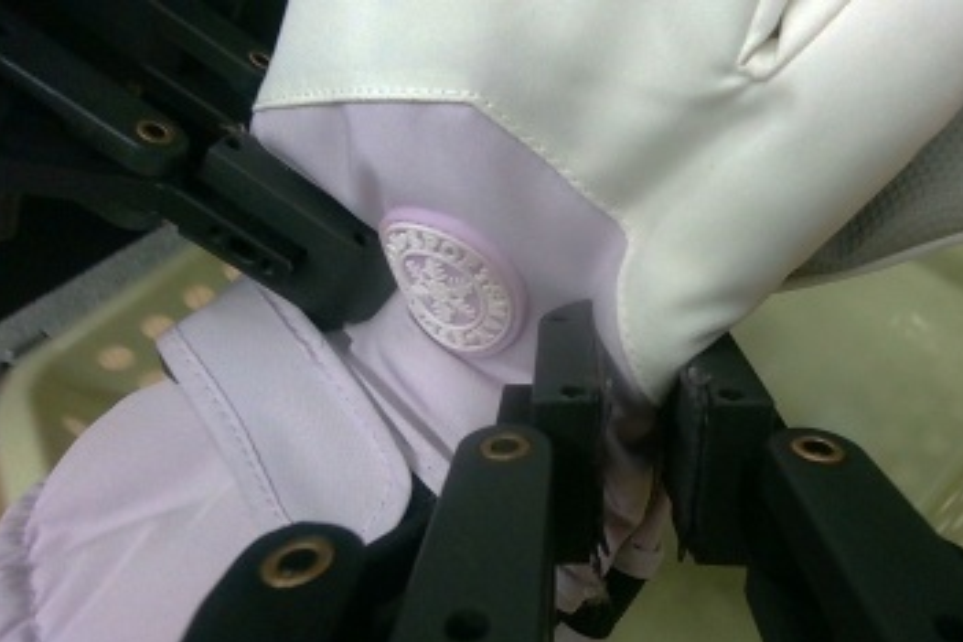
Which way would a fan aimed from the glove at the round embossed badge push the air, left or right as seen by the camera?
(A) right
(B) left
B
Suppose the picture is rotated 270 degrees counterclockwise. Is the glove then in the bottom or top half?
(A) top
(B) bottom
B
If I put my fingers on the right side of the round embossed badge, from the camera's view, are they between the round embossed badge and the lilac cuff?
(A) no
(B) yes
A
